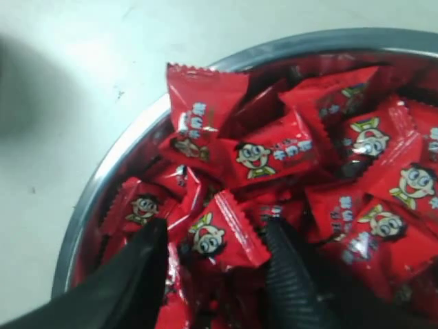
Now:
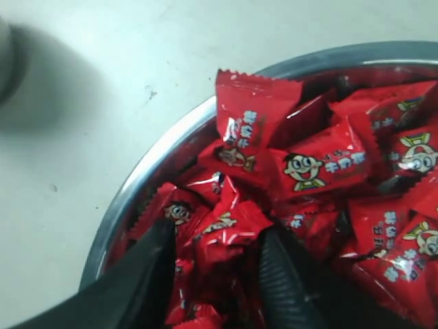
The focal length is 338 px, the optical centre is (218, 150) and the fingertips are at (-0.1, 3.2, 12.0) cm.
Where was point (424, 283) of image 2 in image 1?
[378, 263]
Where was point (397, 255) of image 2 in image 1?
[351, 238]
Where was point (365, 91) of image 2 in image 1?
[311, 80]
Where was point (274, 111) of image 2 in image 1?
[223, 103]
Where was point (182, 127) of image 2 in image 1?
[142, 122]
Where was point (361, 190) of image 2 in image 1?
[317, 176]
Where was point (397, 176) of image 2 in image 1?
[351, 161]
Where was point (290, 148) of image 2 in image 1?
[243, 138]
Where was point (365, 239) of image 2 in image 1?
[323, 224]
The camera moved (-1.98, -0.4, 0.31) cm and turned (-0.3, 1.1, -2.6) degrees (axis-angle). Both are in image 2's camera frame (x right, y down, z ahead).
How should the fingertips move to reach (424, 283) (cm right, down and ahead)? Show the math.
In image 1: (378, 263)
Lens distortion: small
Corrected for the turn = (378, 263) rotated by (0.3, -1.1, 2.6) degrees = (365, 267)
Parallax in x = 365 - 424 = -59 px
Pixels from centre = 365 - 218 = 147 px
Depth = (focal length * move right - pixels from centre * move ahead) / parallax = (338 * (-1.98) - 147 * 0.31) / (-59) = (-669.24 - 45.57) / (-59) = -714.81 / (-59) = 12.1 cm
Right of the camera = (x - centre x) * depth / focal length = (424 - 218) * 12.1 / 338 = 7.4 cm
Down from the camera = (y - centre y) * depth / focal length = (283 - 150) * 12.1 / 338 = 4.8 cm
From the fingertips = (right, down, depth) - fingertips = (7.4, 4.8, 12.1) - (-0.1, 3.2, 12.0) = (7.5, 1.6, 0.1) cm
Is that point where the fingertips would close? no
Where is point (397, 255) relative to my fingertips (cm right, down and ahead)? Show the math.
In image 1: (351, 238)
Lens distortion: small
Corrected for the turn = (351, 238) rotated by (0.3, -1.1, 2.6) degrees = (339, 241)
Parallax in x = 339 - 397 = -58 px
Pixels from centre = 339 - 218 = 121 px
Depth = (focal length * move right - pixels from centre * move ahead) / parallax = (338 * (-1.98) - 121 * 0.31) / (-58) = (-669.24 - 37.51) / (-58) = -706.75 / (-58) = 12.2 cm
Right of the camera ≈ 6.3 cm
Down from the camera ≈ 3.7 cm
From the fingertips = (right, down, depth) - fingertips = (6.3, 3.7, 12.2) - (-0.1, 3.2, 12.0) = (6.4, 0.5, 0.2) cm
Is that point where the fingertips would close? no
